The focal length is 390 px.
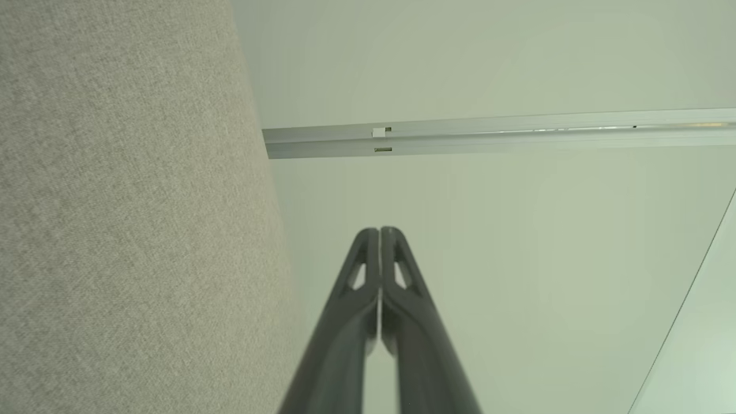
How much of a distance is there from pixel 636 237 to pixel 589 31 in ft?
1.48

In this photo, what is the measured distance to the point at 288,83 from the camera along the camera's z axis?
0.71 m

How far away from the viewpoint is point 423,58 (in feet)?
2.18

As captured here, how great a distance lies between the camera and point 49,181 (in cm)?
15.9

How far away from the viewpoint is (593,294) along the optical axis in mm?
894

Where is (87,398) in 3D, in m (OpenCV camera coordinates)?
(-0.132, 0.090, 0.174)

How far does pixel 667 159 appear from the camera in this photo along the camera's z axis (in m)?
0.71

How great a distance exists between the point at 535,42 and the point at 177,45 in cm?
58.1

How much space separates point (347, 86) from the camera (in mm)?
705

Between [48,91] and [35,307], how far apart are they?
0.09 meters

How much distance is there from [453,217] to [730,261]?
622mm

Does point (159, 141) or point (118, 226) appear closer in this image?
point (118, 226)

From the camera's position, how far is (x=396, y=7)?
0.63 meters

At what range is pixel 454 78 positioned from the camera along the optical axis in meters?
0.68

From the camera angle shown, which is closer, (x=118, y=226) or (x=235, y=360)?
(x=118, y=226)

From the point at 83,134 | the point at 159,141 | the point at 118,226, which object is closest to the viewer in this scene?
the point at 83,134

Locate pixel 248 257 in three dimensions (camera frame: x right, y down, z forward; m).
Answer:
(-0.109, 0.046, 0.353)

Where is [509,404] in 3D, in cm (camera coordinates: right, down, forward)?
(43.5, 59.9, 113.9)

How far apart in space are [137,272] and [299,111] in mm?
574

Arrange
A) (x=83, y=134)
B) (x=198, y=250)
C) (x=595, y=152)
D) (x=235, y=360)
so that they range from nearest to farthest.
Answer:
(x=83, y=134)
(x=198, y=250)
(x=235, y=360)
(x=595, y=152)

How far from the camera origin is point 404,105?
71.2cm

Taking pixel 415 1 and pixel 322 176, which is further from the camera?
pixel 322 176

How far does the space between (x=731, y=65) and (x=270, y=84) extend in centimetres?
79.7
